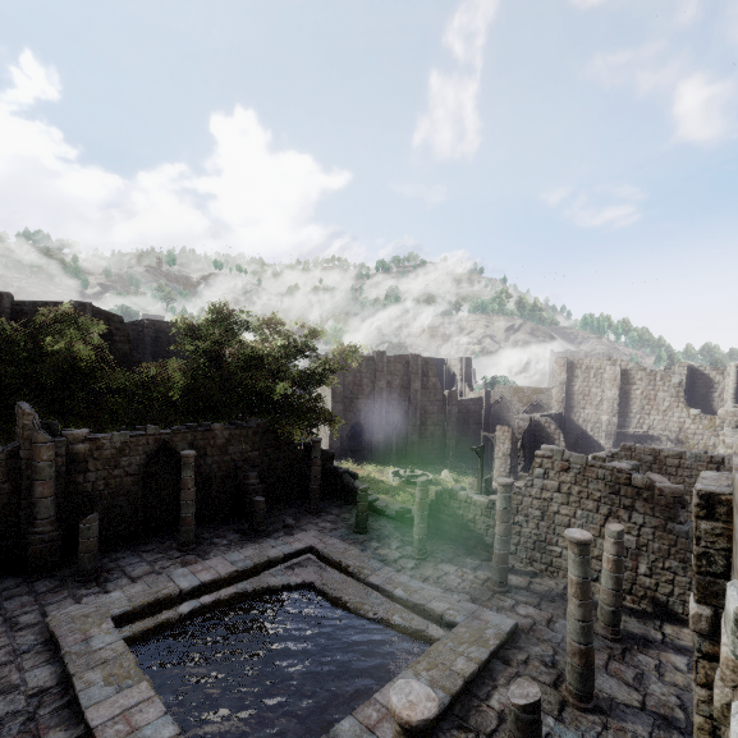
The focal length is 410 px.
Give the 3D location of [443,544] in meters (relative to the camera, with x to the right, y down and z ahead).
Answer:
(3.33, 8.01, 18.68)

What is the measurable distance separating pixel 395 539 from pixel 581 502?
8.04 metres

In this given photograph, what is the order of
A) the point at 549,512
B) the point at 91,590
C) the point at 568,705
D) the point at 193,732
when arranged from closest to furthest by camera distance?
the point at 193,732 → the point at 568,705 → the point at 91,590 → the point at 549,512

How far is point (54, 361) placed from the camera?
57.5 ft

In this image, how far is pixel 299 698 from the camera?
9877mm

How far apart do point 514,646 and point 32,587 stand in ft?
51.0

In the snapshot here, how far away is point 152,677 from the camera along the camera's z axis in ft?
33.5

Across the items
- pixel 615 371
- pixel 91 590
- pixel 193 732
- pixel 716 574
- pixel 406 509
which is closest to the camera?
pixel 716 574

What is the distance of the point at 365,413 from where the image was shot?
4544 cm

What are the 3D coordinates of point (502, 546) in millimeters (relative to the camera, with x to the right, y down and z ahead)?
(4714, 6384, 14740)

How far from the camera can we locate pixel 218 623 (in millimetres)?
12441

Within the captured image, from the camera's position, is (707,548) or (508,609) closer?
(707,548)

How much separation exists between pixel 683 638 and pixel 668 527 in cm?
318

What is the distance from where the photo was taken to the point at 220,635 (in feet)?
39.2

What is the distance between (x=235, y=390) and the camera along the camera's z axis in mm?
23329

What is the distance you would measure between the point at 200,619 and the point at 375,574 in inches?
236

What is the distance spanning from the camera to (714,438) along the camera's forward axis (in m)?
37.9

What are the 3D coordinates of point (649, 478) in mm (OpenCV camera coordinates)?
(9551, 3806, 14302)

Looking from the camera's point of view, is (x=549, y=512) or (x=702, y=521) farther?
(x=549, y=512)

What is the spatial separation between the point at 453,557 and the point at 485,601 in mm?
3312

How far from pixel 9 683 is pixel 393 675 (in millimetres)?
9280

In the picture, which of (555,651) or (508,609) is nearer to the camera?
(555,651)

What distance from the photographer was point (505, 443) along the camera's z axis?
112 ft
